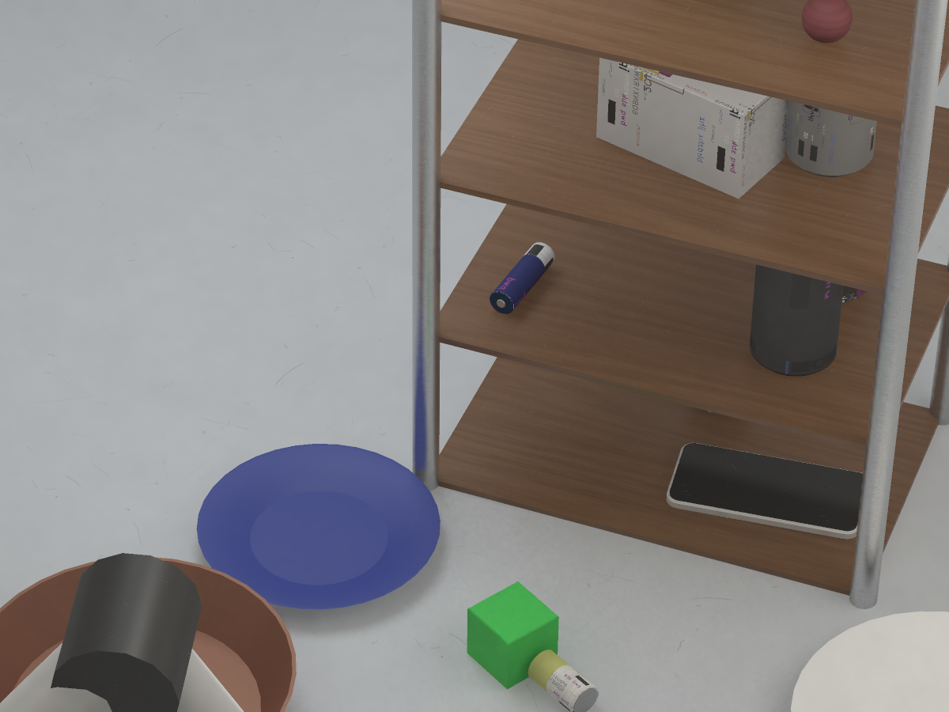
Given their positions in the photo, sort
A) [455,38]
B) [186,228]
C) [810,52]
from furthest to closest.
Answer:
[455,38], [186,228], [810,52]

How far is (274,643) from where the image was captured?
256.9 centimetres

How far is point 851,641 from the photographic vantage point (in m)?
2.60

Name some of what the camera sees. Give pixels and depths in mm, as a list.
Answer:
- plate (319, 525): 2710 mm

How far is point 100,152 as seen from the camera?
3.08m

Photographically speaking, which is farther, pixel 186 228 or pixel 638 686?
pixel 186 228

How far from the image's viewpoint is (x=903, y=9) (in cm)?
247.5

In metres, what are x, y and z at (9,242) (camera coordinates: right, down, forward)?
(-0.398, -0.097, 2.984)

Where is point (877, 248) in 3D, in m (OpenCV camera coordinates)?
(0.290, -0.078, 2.504)

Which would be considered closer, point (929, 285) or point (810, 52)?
point (810, 52)

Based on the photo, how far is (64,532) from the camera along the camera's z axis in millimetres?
2707

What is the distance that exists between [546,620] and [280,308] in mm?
474

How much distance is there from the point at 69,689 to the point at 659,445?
2.708ft

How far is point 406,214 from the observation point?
3.02m

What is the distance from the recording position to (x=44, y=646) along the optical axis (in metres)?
2.60

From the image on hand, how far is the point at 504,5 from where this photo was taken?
247.3cm

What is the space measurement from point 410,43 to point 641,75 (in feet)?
2.32

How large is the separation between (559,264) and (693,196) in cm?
20.3
